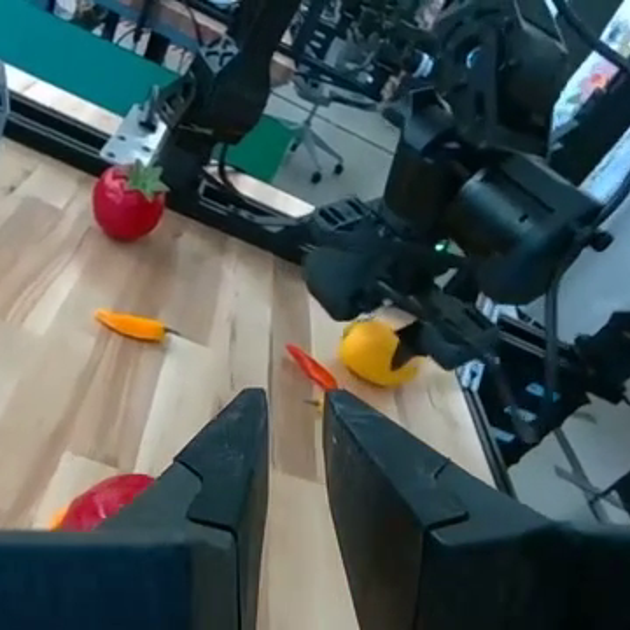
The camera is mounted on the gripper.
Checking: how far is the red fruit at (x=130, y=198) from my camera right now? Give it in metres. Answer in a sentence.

The range from the camera to the red fruit at (x=130, y=198) is 0.504 m.

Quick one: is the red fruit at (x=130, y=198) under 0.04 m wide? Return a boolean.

False

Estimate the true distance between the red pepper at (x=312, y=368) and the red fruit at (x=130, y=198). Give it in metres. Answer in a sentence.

The red fruit at (x=130, y=198) lies at a distance from the red pepper at (x=312, y=368) of about 0.220 m.

